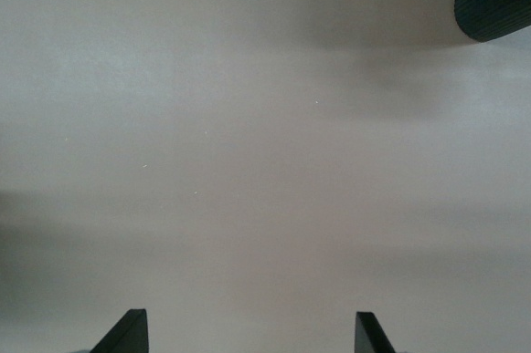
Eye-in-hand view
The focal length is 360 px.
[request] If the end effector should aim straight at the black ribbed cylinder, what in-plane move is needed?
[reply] right by 25.1 centimeters, then up by 23.7 centimeters
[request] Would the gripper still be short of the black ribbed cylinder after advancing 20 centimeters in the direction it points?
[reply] yep
